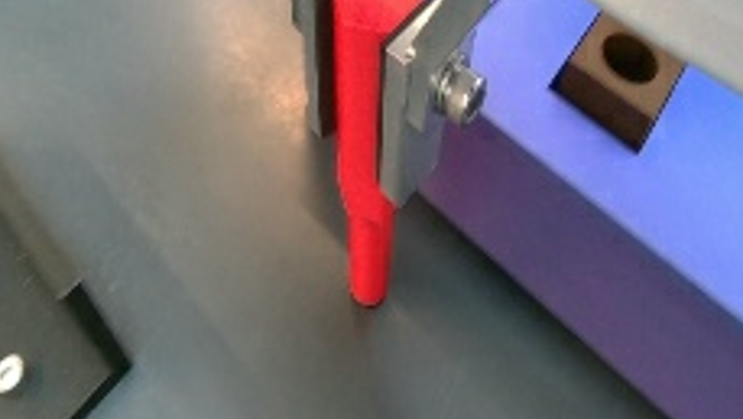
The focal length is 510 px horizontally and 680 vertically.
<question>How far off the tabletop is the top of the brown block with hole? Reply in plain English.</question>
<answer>It reaches 63 mm.</answer>
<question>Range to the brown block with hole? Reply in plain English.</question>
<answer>The camera is 164 mm from the brown block with hole.</answer>
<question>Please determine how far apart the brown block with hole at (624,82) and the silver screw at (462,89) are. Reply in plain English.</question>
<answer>Just about 82 mm.</answer>
